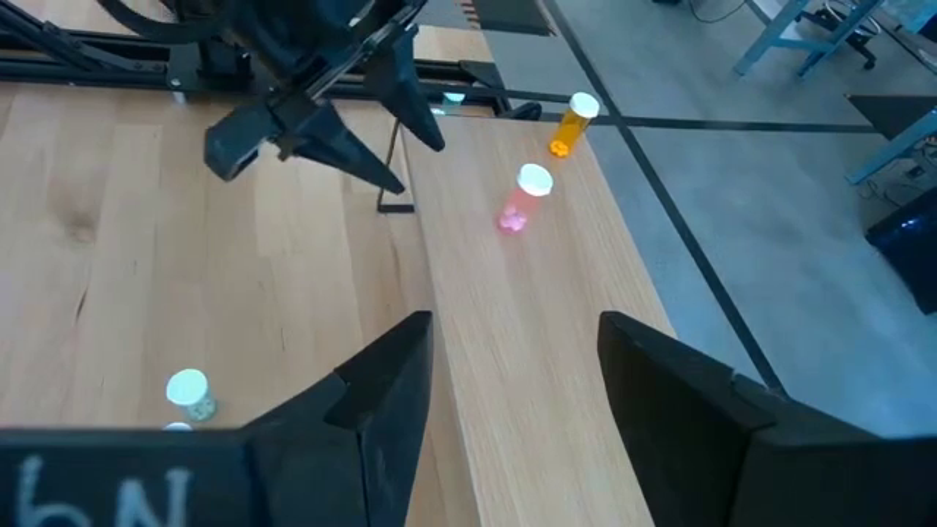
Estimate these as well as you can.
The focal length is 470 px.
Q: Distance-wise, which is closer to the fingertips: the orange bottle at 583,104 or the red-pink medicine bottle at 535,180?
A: red-pink medicine bottle
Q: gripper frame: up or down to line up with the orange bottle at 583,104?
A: up
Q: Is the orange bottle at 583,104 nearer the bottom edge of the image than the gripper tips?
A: no
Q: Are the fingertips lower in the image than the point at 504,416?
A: no
